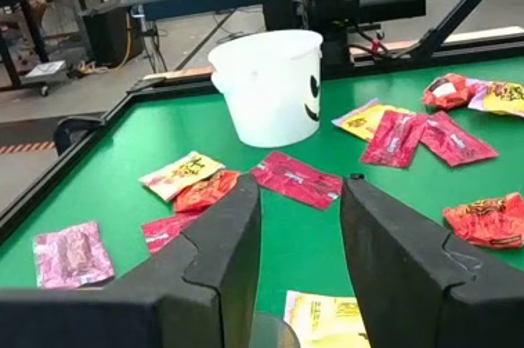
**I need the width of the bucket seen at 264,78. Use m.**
0.123 metres.

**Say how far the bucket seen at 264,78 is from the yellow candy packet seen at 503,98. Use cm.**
28.6 centimetres.

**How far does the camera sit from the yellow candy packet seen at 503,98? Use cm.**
52.9 centimetres.

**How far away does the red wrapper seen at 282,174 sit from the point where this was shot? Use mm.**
493 millimetres.

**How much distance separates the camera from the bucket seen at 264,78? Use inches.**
20.0 inches.

